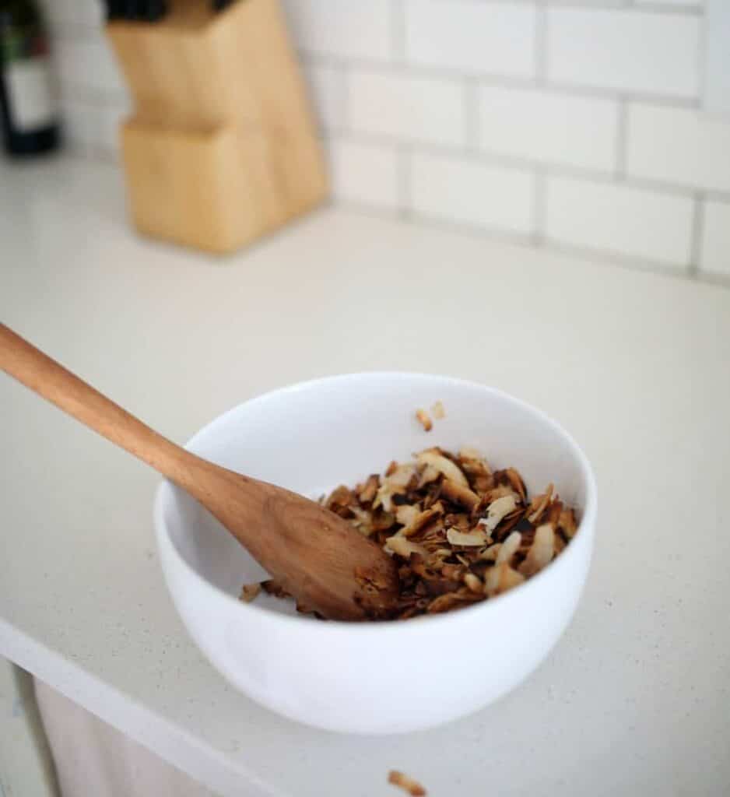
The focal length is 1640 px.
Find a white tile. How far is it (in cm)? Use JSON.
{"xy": [625, 50], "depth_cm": 155.7}
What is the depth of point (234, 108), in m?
1.746
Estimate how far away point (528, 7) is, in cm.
160.5
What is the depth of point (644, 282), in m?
1.629
